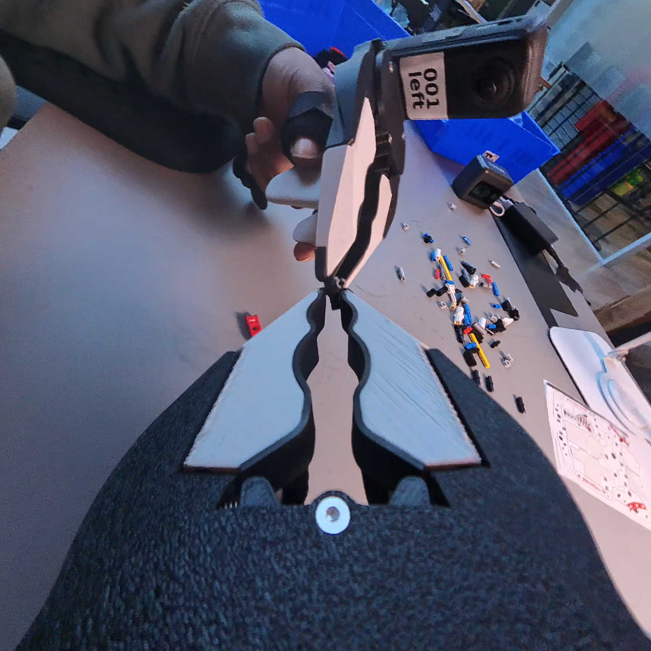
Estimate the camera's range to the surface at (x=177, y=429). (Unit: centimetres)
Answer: 7cm
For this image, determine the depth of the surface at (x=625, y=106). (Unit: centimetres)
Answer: 337cm
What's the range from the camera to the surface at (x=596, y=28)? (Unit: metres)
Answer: 3.72m
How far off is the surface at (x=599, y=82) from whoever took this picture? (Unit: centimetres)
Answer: 364cm
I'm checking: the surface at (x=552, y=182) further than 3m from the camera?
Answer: yes
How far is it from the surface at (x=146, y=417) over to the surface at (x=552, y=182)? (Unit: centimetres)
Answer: 564cm
